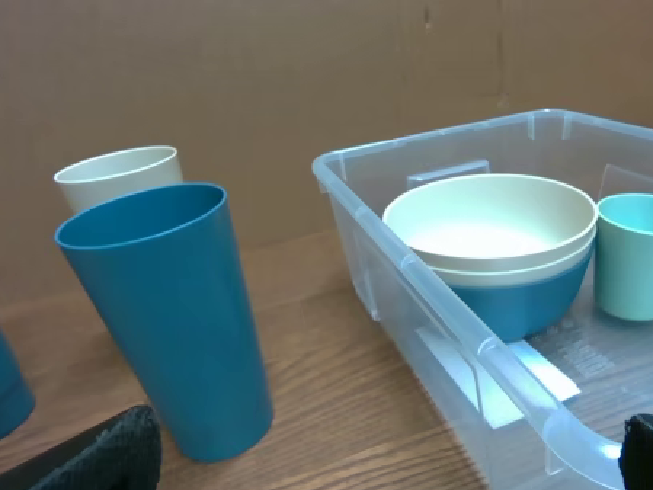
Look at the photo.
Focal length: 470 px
Compare the blue bowl at (517,310) and the mint cup at (636,282): which one is farther from the gripper's fingertips?
mint cup
Horizontal direction for moving the dark blue tall cup at (149,246) to the mint cup at (636,282)? (left/right)
right
Look at the dark blue tall cup at (149,246). Is the blue bowl at (517,310) closer to the camera than that, or farther?
farther
